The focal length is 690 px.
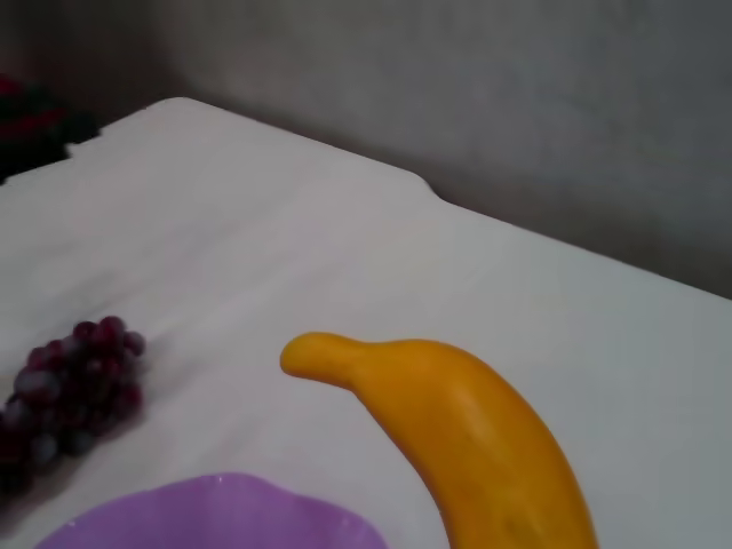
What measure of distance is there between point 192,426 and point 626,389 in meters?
0.272

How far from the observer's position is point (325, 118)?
2.422 feet

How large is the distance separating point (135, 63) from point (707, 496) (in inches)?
33.57

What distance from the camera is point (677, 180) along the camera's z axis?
1.703ft

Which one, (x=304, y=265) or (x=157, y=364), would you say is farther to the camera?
(x=304, y=265)

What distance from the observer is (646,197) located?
1.786 feet

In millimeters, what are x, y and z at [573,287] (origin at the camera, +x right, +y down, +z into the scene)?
(148, 9, 514)

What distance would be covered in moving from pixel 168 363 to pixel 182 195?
0.241 meters

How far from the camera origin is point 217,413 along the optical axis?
17.58 inches

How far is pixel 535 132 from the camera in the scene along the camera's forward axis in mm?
579

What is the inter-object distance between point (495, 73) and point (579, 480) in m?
0.338

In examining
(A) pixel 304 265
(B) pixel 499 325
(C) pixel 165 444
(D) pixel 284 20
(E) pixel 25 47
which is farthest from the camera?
(E) pixel 25 47

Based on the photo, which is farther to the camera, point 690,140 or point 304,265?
point 304,265

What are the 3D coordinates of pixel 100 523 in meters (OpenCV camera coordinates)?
(-0.128, 0.116, 0.327)

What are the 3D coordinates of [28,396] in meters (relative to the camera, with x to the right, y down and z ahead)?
(-0.195, 0.068, 0.395)

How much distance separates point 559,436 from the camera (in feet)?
1.334

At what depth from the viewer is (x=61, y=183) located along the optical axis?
72.3 cm

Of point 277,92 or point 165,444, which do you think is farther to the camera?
point 277,92

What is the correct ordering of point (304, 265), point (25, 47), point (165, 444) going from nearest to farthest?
point (165, 444) → point (304, 265) → point (25, 47)

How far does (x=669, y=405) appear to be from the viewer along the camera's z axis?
41.8 centimetres

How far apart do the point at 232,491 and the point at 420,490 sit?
10.7cm

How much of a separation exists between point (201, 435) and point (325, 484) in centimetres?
9.0

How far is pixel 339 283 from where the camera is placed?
1.781 feet
